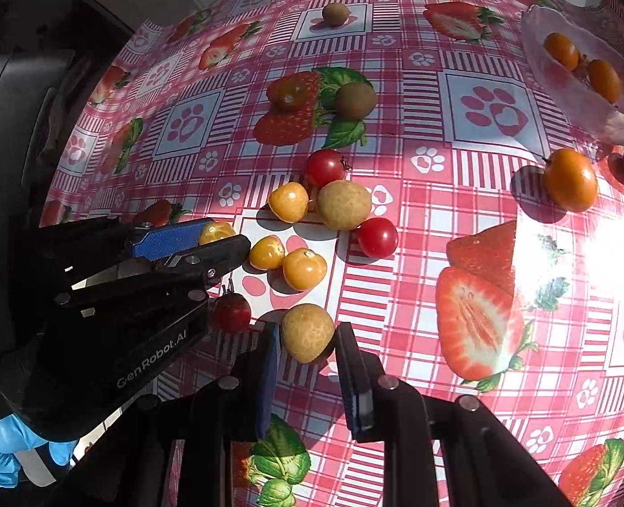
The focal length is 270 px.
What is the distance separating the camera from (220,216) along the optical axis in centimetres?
18.0

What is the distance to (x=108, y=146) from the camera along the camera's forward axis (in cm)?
28.0

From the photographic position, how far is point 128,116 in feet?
0.92

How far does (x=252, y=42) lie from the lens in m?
0.22

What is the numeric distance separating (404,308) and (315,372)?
58 millimetres

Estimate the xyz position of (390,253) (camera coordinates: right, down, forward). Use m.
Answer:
(0.038, 0.000, 0.129)

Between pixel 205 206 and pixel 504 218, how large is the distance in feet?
0.64

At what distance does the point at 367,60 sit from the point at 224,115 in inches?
4.93

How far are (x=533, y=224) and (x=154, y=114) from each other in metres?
0.36

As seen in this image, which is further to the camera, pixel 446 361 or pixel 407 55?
pixel 407 55

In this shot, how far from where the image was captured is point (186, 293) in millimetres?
96

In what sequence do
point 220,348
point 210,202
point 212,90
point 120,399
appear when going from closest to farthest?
point 120,399 → point 220,348 → point 210,202 → point 212,90

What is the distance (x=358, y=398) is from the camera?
70 mm

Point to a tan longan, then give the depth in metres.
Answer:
[308,333], 0.108 metres

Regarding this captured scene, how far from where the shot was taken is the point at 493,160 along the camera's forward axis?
0.418 feet

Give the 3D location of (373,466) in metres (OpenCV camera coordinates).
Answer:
(0.035, 0.117, 0.115)

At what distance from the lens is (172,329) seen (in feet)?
0.24

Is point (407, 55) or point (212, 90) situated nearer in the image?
point (407, 55)
